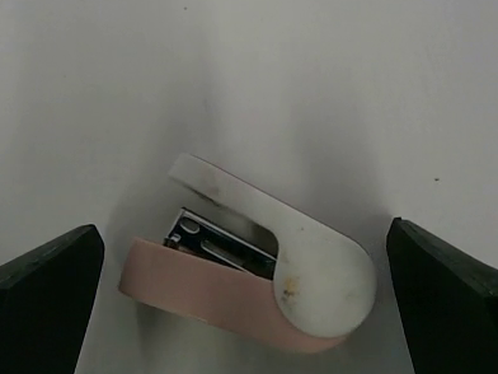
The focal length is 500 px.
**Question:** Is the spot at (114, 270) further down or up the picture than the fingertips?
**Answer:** down

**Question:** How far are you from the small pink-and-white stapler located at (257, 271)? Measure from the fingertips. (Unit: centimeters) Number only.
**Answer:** 1.7

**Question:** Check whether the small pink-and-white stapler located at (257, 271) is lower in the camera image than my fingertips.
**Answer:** yes

